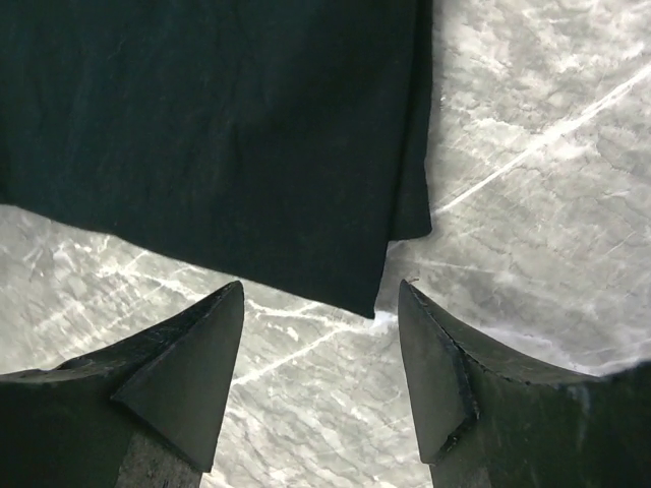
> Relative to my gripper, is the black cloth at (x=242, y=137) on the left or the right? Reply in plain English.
From the hand's current position, the black cloth at (x=242, y=137) is to the left.
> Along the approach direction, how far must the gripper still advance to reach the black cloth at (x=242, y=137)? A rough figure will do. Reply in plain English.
To be level with the black cloth at (x=242, y=137), the gripper must still advance 0.07 m.
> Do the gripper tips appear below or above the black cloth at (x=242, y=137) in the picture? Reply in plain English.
In the picture, the gripper tips are below the black cloth at (x=242, y=137).
